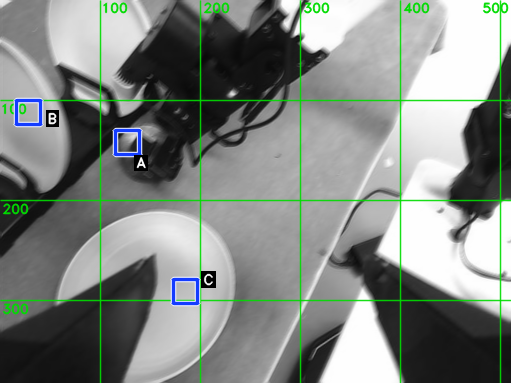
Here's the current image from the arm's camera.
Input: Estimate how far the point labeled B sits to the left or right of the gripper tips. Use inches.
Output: 11.4 left
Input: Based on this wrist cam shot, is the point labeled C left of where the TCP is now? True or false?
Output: true
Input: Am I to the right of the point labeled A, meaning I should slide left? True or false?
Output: true
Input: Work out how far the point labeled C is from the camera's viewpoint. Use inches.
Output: 17.1
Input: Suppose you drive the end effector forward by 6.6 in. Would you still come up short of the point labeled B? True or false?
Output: true
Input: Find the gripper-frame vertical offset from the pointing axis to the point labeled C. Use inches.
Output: 7.5 down
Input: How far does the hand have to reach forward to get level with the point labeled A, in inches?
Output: 13.8
